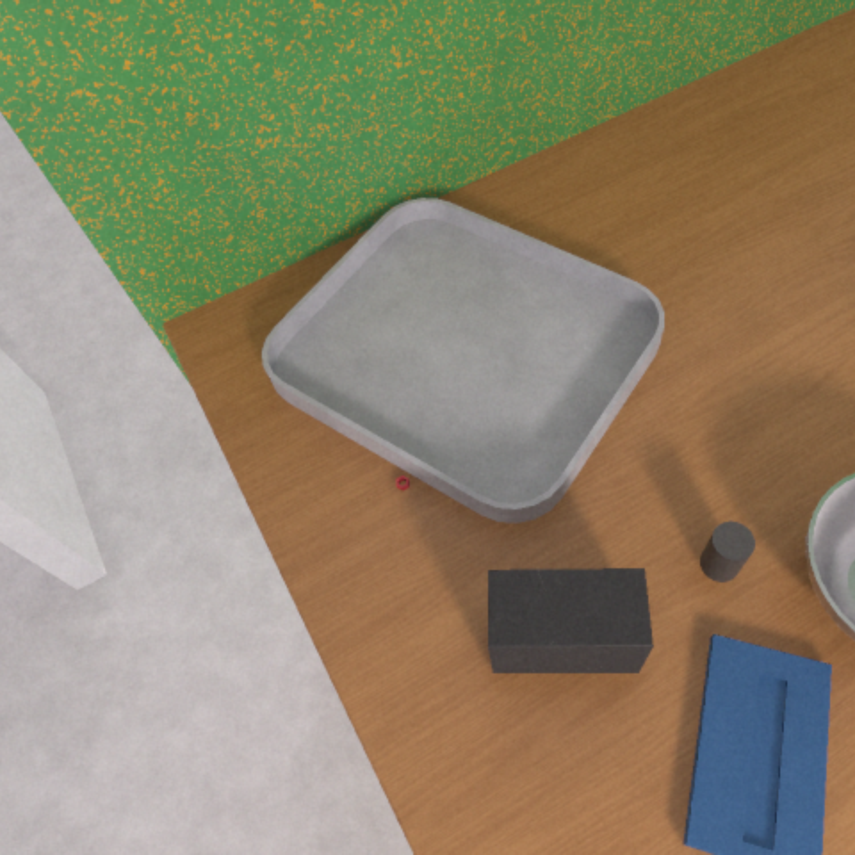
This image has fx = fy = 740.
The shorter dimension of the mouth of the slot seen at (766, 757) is 2 cm.
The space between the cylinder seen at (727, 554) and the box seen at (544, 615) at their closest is 6 cm.
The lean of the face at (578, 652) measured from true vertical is 2°.
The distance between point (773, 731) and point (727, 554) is 11 cm.
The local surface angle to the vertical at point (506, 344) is 90°.
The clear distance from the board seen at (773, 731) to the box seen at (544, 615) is 4 cm.
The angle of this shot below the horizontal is 58°.
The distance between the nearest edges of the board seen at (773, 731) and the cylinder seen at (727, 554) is 4 cm.
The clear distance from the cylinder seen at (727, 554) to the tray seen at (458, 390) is 11 cm.
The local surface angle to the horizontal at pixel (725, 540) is 1°.
